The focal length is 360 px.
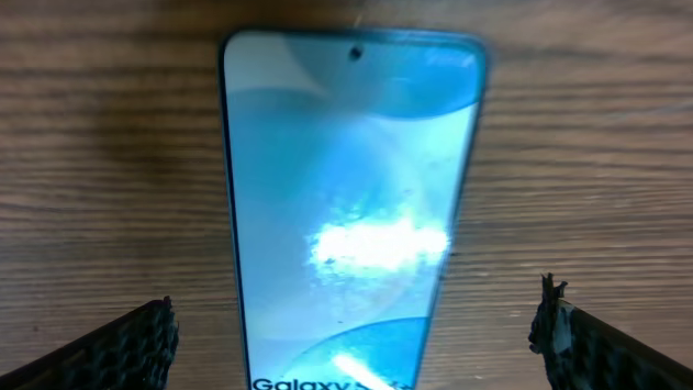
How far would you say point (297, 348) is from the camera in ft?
0.508

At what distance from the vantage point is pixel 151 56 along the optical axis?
0.335 feet

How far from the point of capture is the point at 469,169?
12.2cm

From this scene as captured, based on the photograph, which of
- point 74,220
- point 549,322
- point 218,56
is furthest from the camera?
point 74,220

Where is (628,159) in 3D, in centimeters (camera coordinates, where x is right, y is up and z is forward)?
(9.8, 1.2, 12.2)

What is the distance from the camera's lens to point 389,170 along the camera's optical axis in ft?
0.389

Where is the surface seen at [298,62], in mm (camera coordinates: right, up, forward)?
(-14, 38, 102)

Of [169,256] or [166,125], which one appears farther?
[169,256]

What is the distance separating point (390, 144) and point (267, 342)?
0.330 ft

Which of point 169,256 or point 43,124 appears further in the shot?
point 169,256

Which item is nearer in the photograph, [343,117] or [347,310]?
[343,117]

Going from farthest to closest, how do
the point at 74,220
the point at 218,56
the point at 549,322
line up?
the point at 74,220, the point at 218,56, the point at 549,322

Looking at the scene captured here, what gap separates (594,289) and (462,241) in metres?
0.066

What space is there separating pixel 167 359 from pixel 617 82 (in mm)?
156

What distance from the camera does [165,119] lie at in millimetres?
110

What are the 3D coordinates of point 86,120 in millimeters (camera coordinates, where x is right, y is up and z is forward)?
(-81, 23, 110)

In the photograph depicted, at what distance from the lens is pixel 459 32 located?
0.336ft

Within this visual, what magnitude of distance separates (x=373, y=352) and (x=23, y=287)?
5.64 inches

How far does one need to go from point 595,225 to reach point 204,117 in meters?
0.145

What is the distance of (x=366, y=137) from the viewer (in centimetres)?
11.3

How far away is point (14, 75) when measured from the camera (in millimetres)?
103

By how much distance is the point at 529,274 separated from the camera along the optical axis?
14.4 cm

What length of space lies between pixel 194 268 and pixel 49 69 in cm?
7.8
